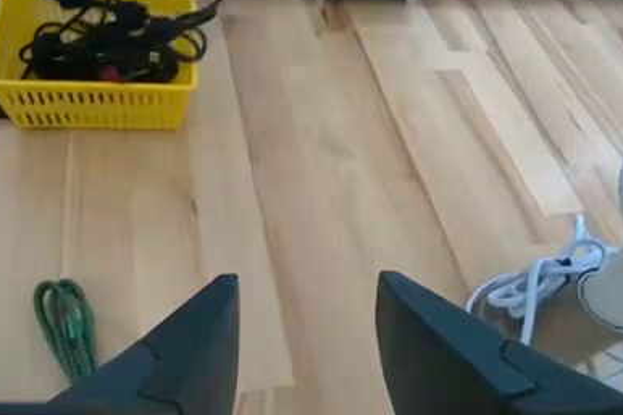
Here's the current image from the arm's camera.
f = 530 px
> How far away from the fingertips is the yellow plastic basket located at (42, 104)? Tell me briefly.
The yellow plastic basket is 0.334 meters away.
